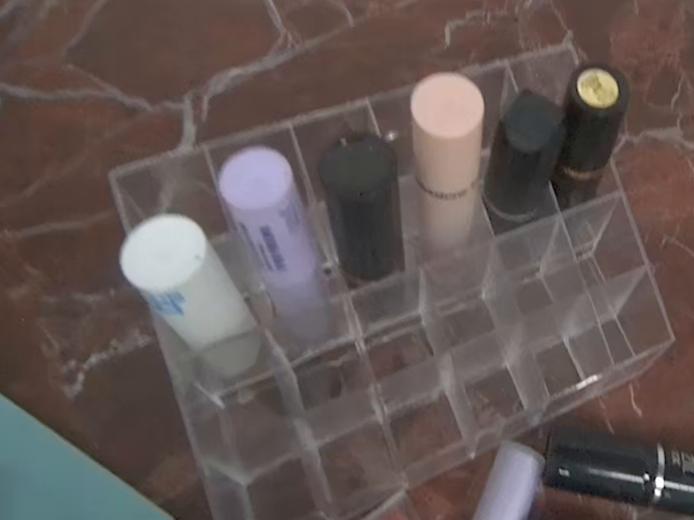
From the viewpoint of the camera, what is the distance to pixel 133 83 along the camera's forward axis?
317 mm

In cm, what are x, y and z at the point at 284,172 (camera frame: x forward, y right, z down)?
(17.5, -1.3, -2.0)

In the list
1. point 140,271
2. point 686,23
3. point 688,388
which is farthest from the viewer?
point 686,23

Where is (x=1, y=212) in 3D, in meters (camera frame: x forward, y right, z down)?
(0.299, -0.120, -0.019)

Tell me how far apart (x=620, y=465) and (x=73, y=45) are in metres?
0.277

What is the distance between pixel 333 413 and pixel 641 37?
222 millimetres

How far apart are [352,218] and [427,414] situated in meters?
0.090

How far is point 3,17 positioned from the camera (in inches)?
13.27

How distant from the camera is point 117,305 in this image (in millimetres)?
278

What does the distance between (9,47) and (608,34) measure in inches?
10.39

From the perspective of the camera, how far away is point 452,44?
0.312 metres

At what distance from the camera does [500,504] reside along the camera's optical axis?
0.718 feet

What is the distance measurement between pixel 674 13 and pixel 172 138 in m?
0.244

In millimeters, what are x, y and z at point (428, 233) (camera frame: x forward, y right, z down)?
(208, 26, -8)

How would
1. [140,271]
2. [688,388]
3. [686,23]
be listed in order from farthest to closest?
[686,23] → [688,388] → [140,271]

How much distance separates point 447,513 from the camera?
0.767ft

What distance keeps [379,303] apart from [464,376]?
4.5cm

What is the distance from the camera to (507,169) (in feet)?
0.625

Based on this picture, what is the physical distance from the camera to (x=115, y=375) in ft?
0.879

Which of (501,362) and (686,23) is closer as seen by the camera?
(501,362)

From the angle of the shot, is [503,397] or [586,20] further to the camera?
[586,20]

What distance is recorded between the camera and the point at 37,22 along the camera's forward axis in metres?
0.335

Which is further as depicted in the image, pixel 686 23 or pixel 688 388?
pixel 686 23
